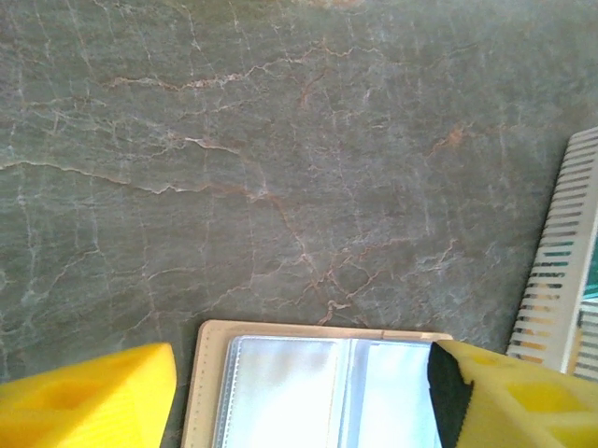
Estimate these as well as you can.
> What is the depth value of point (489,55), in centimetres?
Relative to the camera, point (489,55) sits at a depth of 28 centimetres.
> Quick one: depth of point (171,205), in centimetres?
From the viewpoint of this photo, point (171,205) is 15 centimetres away.
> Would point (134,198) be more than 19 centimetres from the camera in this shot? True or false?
false
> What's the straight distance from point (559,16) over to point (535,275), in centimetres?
A string stretched from point (559,16) to point (535,275) would measure 27 centimetres.
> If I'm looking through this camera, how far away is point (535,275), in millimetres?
The range from the camera to point (535,275) is 281 millimetres.
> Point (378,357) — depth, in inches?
The depth of point (378,357) is 7 inches.
